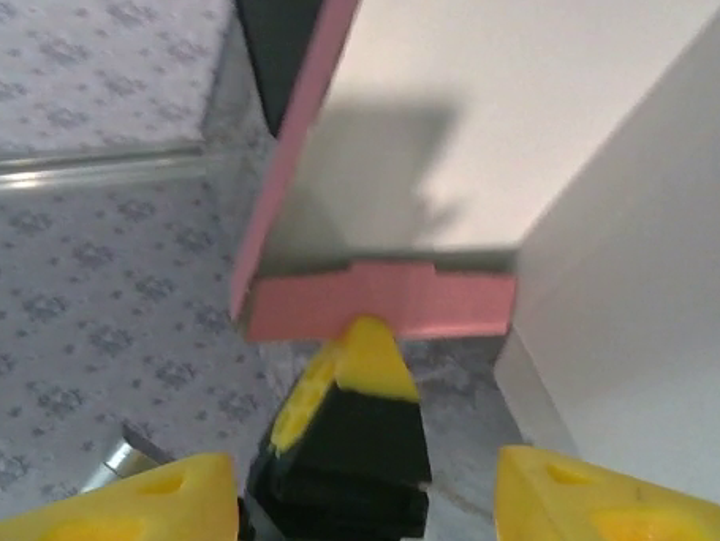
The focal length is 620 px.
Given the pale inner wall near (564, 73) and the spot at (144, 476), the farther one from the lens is the pale inner wall near (564, 73).
